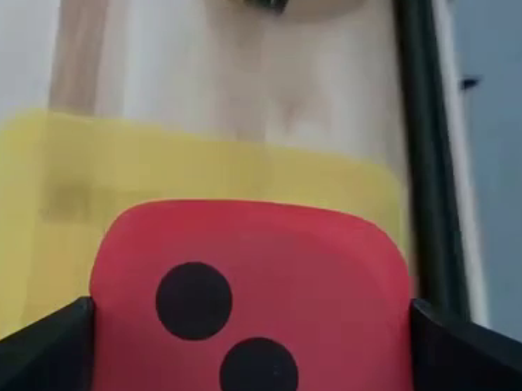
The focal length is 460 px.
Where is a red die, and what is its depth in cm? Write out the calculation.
Pixel: (251, 390)
Edges: (96, 344), (407, 344)
Size in pixels = 407 − 96 = 311 px
True size ≈ 6.9 cm
Distance = focal length × true size ÷ size in pixels = 460 × 6.9 ÷ 311 = 10.2 cm
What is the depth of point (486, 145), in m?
1.33
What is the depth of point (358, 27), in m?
0.32
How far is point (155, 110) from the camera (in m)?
0.28
